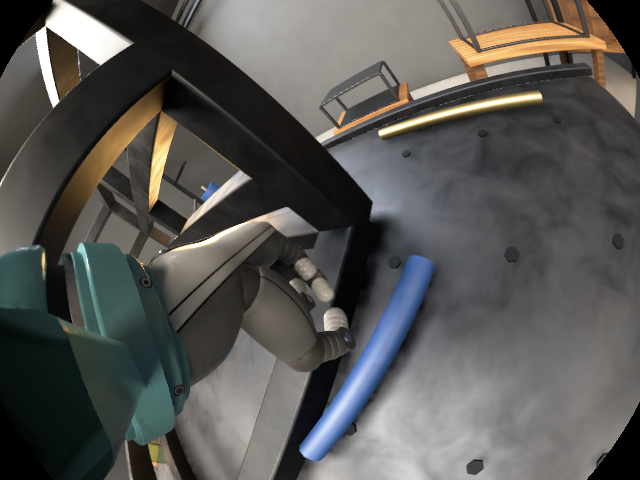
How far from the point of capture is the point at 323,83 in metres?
2.359

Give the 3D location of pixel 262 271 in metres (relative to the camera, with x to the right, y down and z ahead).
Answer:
(-0.024, 0.013, 0.087)

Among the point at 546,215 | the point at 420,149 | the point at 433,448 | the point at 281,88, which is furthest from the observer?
the point at 281,88

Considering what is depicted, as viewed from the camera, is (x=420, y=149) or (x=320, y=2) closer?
(x=420, y=149)

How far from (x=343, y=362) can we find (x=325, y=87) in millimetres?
3101

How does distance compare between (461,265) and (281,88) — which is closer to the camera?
(461,265)

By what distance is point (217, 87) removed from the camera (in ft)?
0.456

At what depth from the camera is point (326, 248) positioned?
0.867 ft

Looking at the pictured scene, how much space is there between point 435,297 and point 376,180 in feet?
0.701

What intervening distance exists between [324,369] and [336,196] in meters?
0.187

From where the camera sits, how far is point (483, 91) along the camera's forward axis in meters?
0.245

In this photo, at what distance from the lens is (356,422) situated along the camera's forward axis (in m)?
0.160

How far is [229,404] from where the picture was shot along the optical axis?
28.7 cm

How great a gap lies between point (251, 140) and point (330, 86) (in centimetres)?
295.8

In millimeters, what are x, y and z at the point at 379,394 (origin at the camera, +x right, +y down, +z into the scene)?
(57, 149, 166)

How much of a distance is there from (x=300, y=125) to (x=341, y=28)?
2.662 metres

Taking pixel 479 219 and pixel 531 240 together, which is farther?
pixel 479 219

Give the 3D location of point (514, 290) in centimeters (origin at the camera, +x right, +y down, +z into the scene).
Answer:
(16.9, 4.4, 13.0)

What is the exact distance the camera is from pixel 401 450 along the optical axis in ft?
0.384

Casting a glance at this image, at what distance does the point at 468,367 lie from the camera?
0.128 metres

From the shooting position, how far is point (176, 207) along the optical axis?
3.111 meters

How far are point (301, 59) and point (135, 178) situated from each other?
281.3 cm

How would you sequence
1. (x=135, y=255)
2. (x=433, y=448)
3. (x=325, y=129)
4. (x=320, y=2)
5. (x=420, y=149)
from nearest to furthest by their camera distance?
(x=433, y=448), (x=420, y=149), (x=135, y=255), (x=320, y=2), (x=325, y=129)
